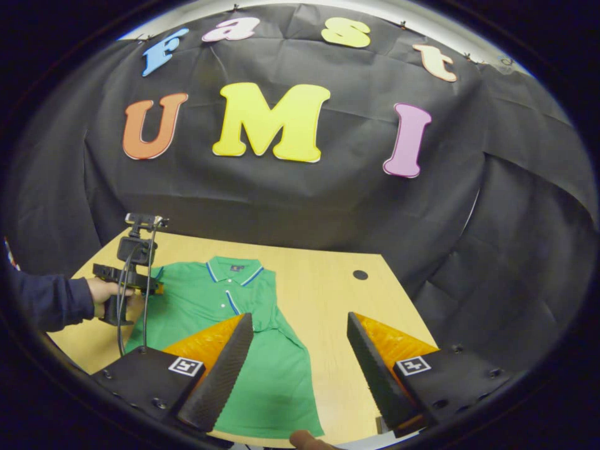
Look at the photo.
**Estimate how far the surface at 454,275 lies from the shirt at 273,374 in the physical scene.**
83.9 centimetres

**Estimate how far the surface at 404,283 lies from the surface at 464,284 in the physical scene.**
32.0 centimetres

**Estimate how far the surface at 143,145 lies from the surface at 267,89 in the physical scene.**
51.1 centimetres

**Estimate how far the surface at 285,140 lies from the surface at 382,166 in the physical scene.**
33.4 centimetres

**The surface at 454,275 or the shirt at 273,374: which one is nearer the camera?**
the shirt at 273,374

